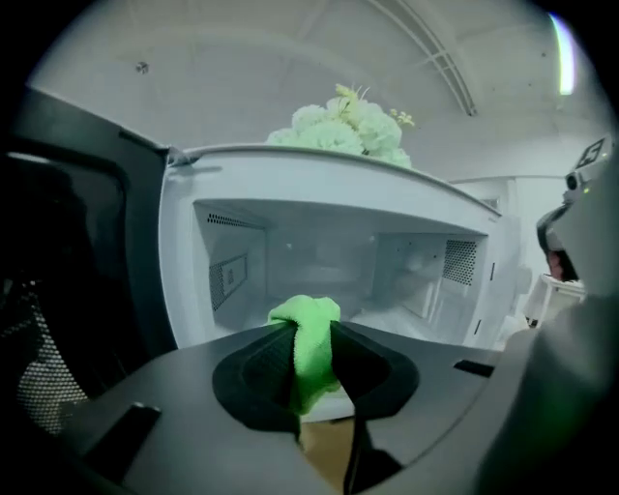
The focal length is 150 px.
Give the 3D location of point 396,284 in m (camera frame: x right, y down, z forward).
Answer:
(0.192, 0.084, 0.296)

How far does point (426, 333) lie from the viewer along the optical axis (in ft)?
0.638

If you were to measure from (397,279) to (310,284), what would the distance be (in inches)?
8.19

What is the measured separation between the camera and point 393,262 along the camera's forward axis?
0.314m

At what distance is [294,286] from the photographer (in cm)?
36.4

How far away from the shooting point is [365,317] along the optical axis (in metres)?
0.317

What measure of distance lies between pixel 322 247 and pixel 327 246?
0.041 ft

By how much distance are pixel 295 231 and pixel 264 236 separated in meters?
0.075

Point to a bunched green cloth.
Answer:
(307, 312)

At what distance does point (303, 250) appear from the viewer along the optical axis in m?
0.360

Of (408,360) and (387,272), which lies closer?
(408,360)

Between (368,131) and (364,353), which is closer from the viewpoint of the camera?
(364,353)

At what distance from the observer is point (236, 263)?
0.722 ft

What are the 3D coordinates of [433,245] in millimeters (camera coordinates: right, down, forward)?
(207, -4, 204)

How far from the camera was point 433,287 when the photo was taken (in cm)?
19.7

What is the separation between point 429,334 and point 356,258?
242 mm

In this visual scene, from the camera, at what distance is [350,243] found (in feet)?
1.224

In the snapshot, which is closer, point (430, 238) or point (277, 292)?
point (430, 238)
